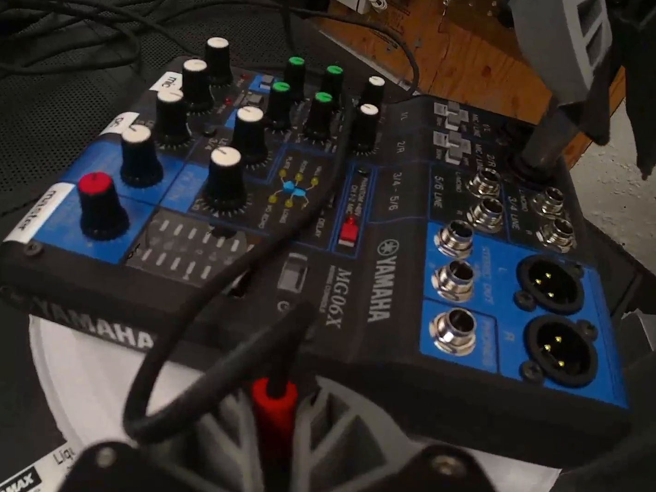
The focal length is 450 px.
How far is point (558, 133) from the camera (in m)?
0.15
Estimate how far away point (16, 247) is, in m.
0.13
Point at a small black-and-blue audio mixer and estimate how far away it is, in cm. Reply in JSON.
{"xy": [446, 268], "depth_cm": 13.3}
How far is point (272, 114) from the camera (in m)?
0.19
